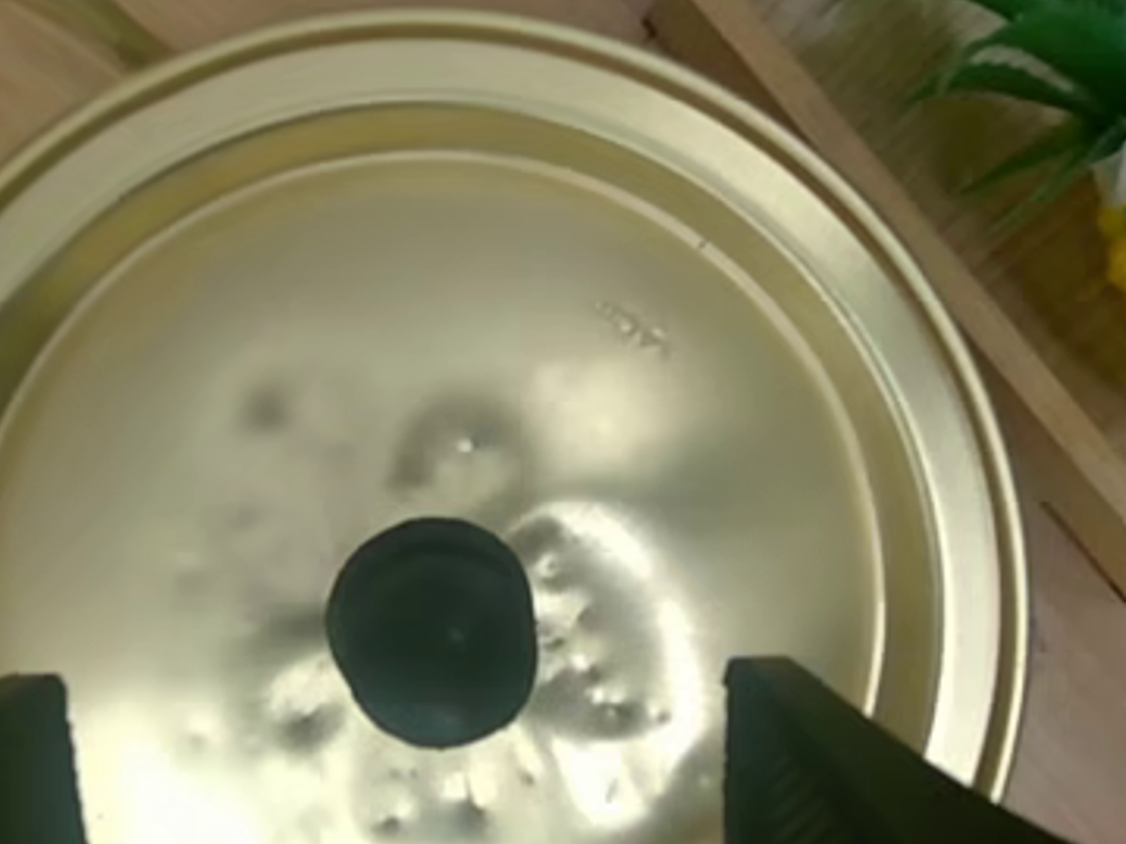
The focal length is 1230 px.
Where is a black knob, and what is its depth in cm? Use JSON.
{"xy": [431, 629], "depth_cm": 14.5}
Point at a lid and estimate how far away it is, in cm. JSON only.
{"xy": [148, 487], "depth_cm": 17.2}
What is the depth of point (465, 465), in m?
0.172
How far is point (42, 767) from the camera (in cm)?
11.6
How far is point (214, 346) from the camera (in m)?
0.173
